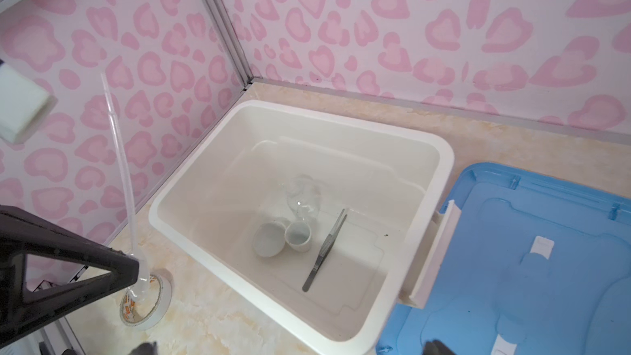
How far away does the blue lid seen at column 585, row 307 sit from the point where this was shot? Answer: 30.6 cm from the camera.
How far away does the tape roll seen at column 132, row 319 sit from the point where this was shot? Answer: 49.1 cm from the camera.
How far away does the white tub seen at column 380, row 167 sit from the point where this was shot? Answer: 35.2 cm from the camera.
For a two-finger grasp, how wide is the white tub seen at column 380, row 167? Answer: About 23.4 cm across.
